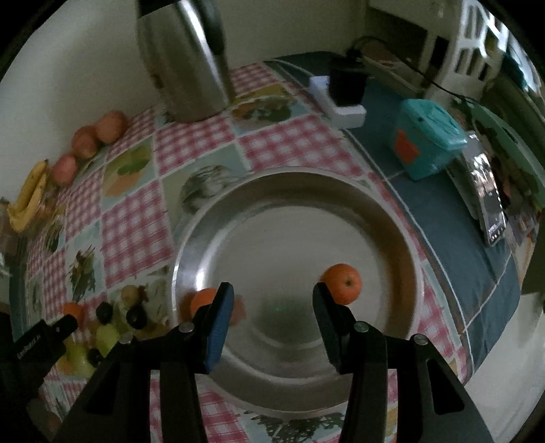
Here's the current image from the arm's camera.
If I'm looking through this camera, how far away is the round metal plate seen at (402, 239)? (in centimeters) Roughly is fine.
~17 cm.
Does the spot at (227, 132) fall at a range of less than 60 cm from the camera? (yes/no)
Yes.
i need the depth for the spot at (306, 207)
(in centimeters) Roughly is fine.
~22 cm.
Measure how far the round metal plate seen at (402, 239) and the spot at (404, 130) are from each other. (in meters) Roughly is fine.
~0.14 m.
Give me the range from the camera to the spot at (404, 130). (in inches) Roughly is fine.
~8 in.
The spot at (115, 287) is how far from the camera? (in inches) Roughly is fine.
~8 in.
